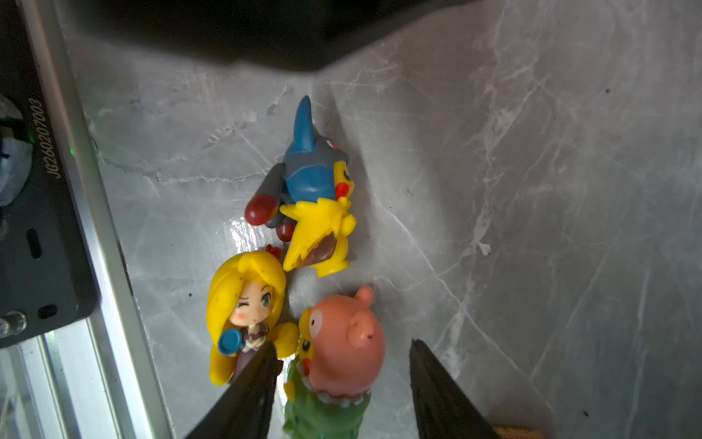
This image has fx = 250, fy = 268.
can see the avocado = no
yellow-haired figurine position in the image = (244, 304)
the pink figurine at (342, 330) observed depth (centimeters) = 10.1
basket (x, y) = can't see any basket
